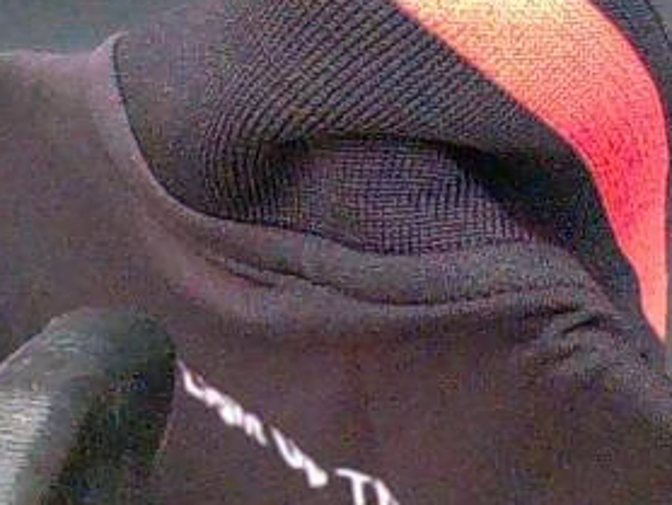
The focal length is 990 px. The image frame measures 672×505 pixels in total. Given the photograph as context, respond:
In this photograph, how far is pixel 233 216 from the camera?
0.130m

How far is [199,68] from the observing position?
0.123 meters

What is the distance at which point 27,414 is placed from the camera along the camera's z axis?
71mm

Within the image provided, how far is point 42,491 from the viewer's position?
0.065 metres

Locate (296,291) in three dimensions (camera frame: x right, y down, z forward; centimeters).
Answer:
(-0.5, 0.5, 12.8)

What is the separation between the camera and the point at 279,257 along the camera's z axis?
12.7 centimetres

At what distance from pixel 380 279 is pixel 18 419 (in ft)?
0.179

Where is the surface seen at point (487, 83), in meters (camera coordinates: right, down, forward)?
(0.017, -0.019, 0.109)

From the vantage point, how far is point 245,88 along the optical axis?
0.116 m

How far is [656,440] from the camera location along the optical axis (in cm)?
9.8

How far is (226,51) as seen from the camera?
0.119 metres

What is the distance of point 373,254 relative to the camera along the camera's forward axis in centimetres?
11.7

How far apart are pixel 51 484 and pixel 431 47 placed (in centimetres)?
6.4

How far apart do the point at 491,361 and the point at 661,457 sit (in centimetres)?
2.1

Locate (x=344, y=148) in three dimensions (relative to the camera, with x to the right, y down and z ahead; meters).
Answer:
(0.001, -0.012, 0.116)
